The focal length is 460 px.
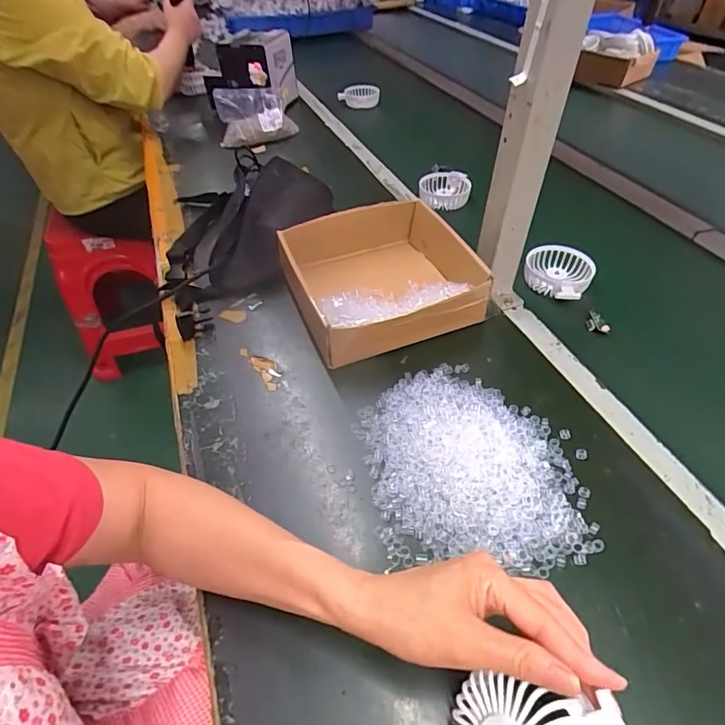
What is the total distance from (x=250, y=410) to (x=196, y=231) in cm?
37.2

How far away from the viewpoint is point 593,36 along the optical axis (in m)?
1.233

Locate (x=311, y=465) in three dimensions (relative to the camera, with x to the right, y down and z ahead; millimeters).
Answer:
(-49, 98, 442)

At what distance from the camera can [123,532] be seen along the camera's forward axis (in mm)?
333

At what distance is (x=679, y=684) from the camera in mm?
317

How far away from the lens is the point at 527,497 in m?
0.390

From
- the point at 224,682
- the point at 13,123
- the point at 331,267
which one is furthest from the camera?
the point at 13,123

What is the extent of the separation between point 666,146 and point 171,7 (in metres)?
1.244

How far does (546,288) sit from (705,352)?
26.0cm

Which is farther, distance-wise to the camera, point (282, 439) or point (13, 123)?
point (13, 123)

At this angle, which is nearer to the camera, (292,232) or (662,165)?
(292,232)

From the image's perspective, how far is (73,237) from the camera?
1.179 m

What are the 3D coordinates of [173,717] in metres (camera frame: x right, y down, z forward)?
(-0.137, 0.256, 0.335)

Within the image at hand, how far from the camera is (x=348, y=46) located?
1564 mm

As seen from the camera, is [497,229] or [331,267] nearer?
[497,229]

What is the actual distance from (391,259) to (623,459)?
15.42 inches

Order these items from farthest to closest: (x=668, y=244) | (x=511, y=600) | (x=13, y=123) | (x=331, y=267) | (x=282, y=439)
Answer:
1. (x=13, y=123)
2. (x=668, y=244)
3. (x=331, y=267)
4. (x=282, y=439)
5. (x=511, y=600)

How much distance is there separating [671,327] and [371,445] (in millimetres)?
512

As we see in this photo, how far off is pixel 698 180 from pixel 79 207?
1.516m

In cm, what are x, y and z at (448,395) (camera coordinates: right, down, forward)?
(8.7, 3.3, 47.0)

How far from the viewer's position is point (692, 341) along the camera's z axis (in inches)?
26.59

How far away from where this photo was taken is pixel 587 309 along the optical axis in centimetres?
60.0

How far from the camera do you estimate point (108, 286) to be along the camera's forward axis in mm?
1679
